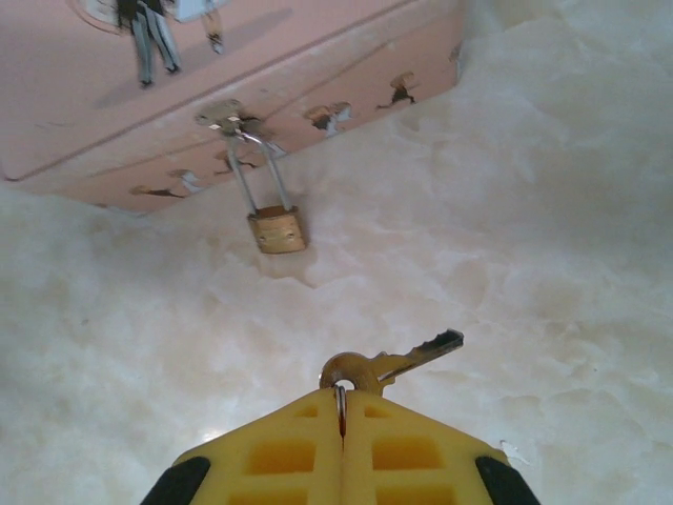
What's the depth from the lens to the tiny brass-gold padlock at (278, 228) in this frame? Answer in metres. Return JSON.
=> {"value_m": 0.235}
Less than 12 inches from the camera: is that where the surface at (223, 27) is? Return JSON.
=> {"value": true}
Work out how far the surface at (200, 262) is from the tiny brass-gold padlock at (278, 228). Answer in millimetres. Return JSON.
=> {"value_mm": 68}
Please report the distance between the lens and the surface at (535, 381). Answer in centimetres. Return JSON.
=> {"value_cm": 21.2}
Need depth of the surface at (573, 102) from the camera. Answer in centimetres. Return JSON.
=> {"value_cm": 22.2}
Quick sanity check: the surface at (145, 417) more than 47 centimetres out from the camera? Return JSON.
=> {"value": false}
